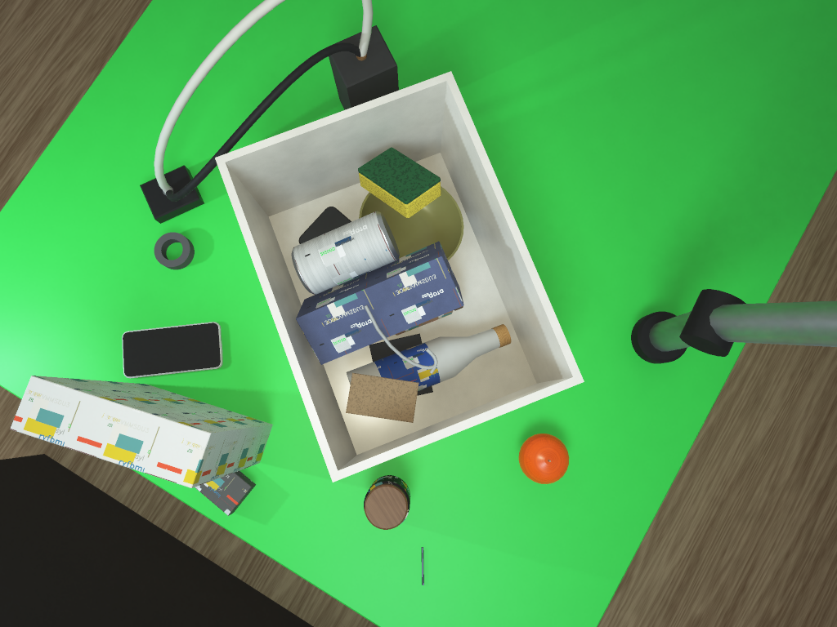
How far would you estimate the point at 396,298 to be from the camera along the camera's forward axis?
759 millimetres

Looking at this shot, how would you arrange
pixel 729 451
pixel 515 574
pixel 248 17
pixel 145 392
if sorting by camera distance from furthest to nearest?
1. pixel 729 451
2. pixel 515 574
3. pixel 145 392
4. pixel 248 17

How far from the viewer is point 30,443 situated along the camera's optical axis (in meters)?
1.506

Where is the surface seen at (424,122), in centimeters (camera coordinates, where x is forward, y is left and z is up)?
(84.3, -0.8, 25.6)

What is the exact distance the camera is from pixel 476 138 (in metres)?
0.743

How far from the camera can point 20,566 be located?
1.029 metres

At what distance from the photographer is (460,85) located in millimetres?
987

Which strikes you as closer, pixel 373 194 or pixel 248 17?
pixel 248 17

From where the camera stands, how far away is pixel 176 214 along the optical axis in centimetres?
94.7

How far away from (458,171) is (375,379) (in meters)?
0.323

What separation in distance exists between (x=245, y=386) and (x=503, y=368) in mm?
378

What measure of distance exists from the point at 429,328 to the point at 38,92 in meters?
1.369

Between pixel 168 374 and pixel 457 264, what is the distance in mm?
455

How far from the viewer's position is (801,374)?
5.026 feet

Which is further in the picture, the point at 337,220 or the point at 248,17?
the point at 337,220

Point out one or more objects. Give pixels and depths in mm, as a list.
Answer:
- can (345, 253): 757 mm
- box (141, 428): 638 mm

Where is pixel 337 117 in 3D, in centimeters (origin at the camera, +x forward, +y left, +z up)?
(74.6, 9.6, 23.4)

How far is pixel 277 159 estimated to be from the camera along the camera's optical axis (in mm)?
783
